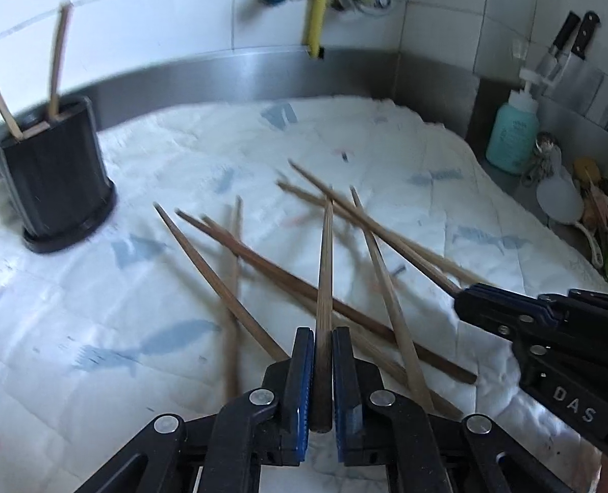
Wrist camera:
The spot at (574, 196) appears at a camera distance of 304 millimetres.
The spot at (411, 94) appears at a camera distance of 498 millimetres.
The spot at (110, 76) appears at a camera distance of 276 millimetres.
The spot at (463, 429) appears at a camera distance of 61 millimetres.
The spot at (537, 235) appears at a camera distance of 261 millimetres.
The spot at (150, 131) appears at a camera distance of 327 millimetres.
